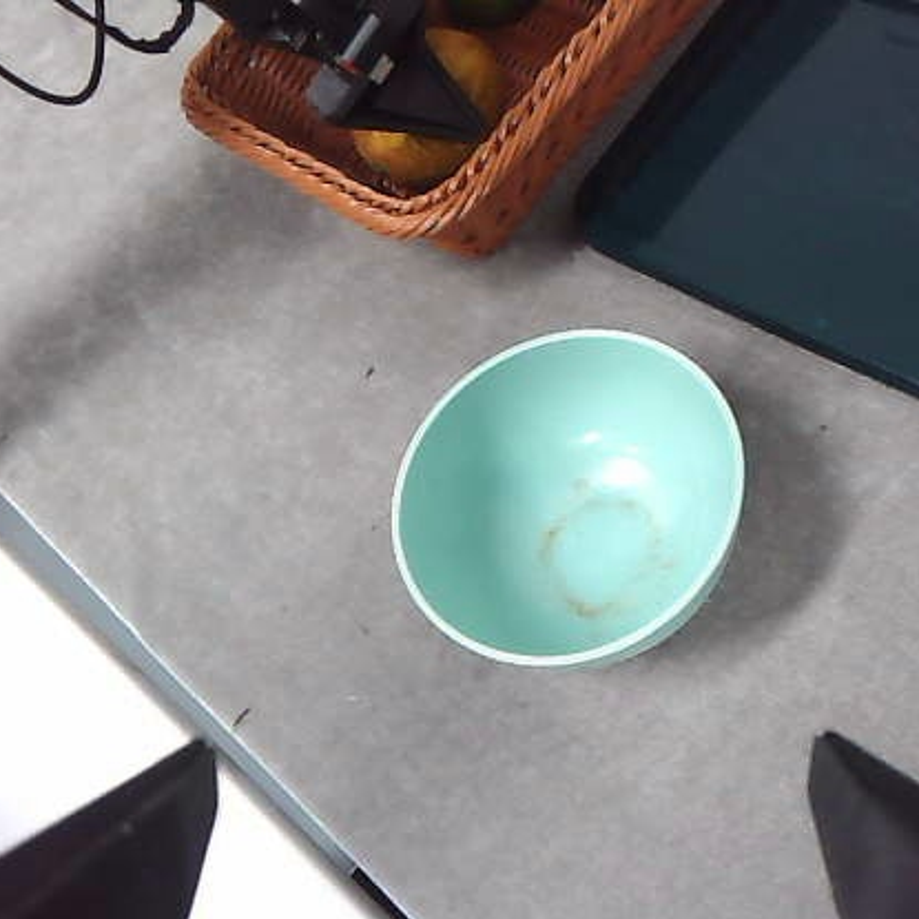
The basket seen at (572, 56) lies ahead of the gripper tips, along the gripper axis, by 32.3 centimeters.
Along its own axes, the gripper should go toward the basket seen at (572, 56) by 2.3 centimeters right and 10.2 centimeters up.
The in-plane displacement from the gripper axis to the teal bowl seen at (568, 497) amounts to 2.1 centimeters right and 5.5 centimeters down.
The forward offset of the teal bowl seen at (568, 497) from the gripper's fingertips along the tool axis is 25.6 centimeters.
